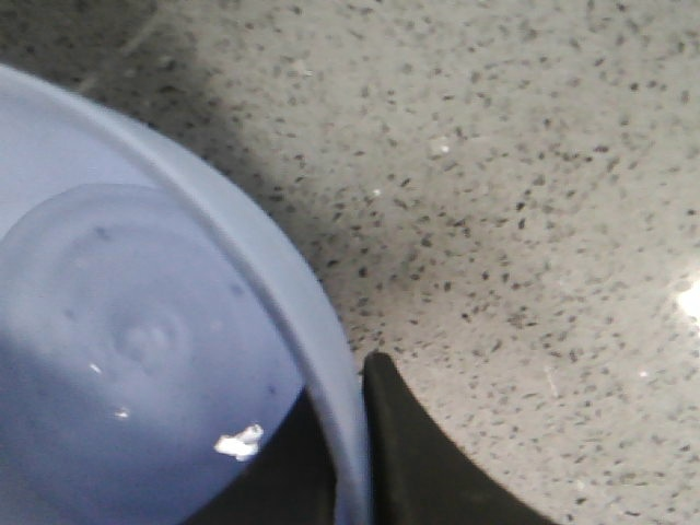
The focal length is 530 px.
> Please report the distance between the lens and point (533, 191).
From where the picture was taken, point (533, 191) is about 13.4 centimetres away.
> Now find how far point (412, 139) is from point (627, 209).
Point (412, 139) lies at a distance from point (627, 209) of about 5.5 centimetres.
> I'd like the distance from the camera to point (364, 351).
In camera coordinates, point (364, 351) has a depth of 14.8 centimetres.
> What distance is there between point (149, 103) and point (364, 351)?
The segment joining point (149, 103) and point (364, 351) has a length of 9.1 centimetres.
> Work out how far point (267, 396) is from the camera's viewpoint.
The depth of point (267, 396) is 15.6 centimetres.
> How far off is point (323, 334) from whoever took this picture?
Point (323, 334) has a depth from the camera of 10.7 centimetres.
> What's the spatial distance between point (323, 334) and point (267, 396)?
Between point (323, 334) and point (267, 396), the distance is 5.9 centimetres.
